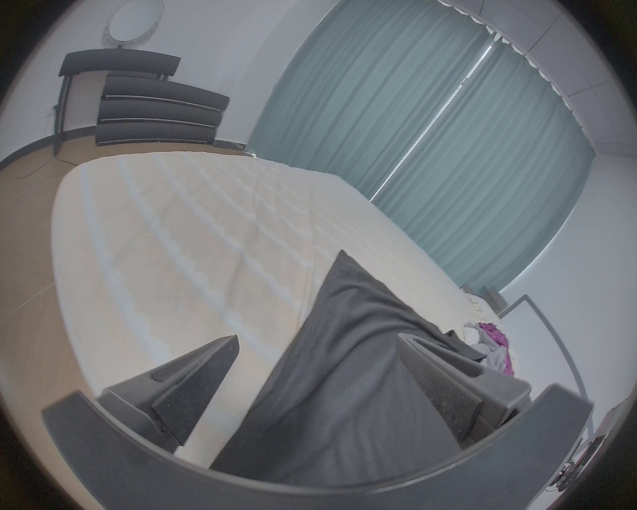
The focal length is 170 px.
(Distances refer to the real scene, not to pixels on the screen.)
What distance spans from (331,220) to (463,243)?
1.565 metres

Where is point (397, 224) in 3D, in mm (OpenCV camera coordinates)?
(739, -287, 1520)

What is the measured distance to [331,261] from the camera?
0.351 m

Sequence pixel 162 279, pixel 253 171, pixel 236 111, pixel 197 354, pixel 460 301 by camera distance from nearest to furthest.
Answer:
1. pixel 197 354
2. pixel 162 279
3. pixel 253 171
4. pixel 460 301
5. pixel 236 111

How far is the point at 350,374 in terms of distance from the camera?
0.189 meters

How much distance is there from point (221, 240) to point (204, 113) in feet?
6.101

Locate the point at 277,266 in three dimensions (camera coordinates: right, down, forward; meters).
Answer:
(-0.062, 0.017, 0.260)

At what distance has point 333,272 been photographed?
12.52 inches

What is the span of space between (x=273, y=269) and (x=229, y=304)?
87 mm

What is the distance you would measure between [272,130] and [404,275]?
2082mm

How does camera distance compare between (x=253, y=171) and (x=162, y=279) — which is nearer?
(x=162, y=279)

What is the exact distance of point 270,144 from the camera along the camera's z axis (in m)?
1.782

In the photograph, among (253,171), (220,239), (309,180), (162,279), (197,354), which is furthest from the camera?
(309,180)

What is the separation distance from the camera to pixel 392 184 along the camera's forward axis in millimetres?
1418

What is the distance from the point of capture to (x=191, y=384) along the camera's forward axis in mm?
46

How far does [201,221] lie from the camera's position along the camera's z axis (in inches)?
9.04

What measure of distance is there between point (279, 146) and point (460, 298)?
2237 millimetres

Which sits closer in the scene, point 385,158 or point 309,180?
point 309,180

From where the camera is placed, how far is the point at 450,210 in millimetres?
1286

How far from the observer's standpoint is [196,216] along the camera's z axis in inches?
9.01

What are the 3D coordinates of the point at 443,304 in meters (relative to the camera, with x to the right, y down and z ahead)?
(0.518, 0.206, 0.603)

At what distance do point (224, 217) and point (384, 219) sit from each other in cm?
103.2

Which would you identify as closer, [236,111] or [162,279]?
[162,279]
